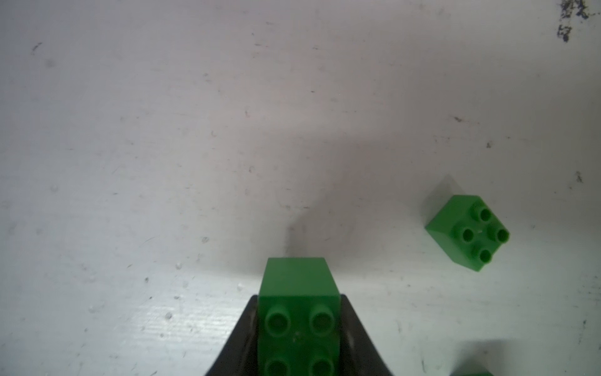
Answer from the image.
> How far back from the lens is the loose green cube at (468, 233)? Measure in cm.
12.8 centimeters
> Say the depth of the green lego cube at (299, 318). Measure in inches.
3.2 inches
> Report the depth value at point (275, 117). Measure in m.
0.137 meters
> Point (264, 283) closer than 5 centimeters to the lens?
no
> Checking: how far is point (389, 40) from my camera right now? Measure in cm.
14.6 centimeters
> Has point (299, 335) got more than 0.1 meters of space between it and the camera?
no
